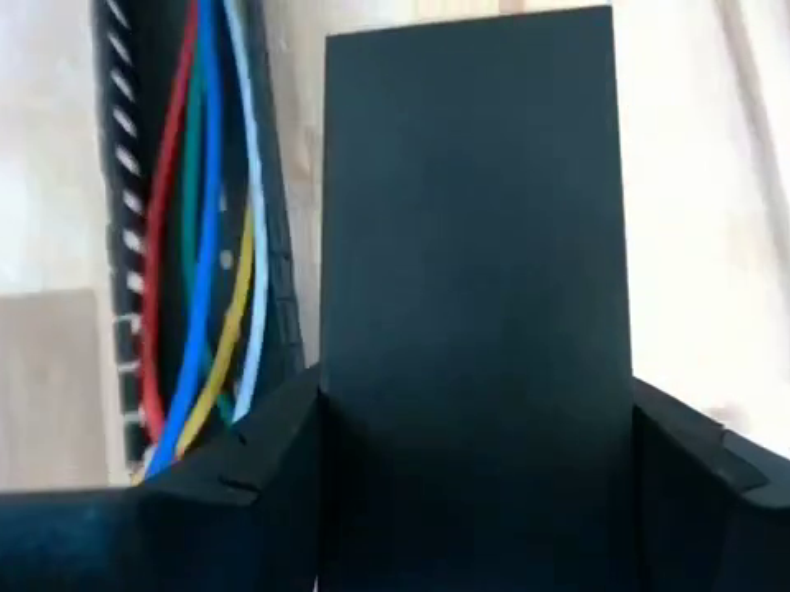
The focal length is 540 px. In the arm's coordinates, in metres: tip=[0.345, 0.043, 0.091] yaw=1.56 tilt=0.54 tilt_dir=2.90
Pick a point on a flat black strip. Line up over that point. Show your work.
Flat black strip: at (468, 247)
Where the gripper would land: (469, 386)
Error right in the picture ≈ -0.007 m
Error up in the picture ≈ 0.021 m
Picture right, in the arm's axes = (cos(yaw), sin(yaw)) = (cos(1.56), sin(1.56)) = (0.011, 1.000)
Picture up, in the arm's axes = (-sin(yaw), cos(yaw)) = (-1.000, 0.011)
Move = error right × picture right + error up × picture up = -0.007 × (0.011, 1.000) + 0.021 × (-1.000, 0.011) = (-0.021, -0.007) m
Goal = tip + move = (0.345, 0.043) + (-0.021, -0.007) = (0.324, 0.036) m
Length of the move = √((-0.021)² + (-0.007)²) = 0.022 m
Lined up before the move (within 0.02 m)? 0.022 ≥ 0.02, so no
